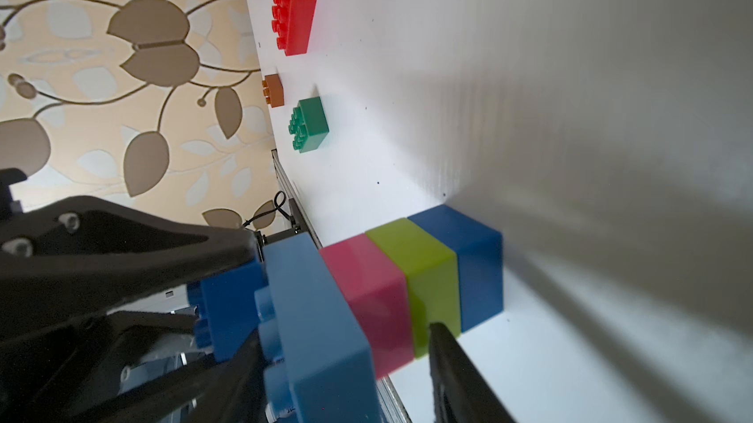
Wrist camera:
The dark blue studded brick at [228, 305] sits 50 millimeters from the gripper's fingertips.
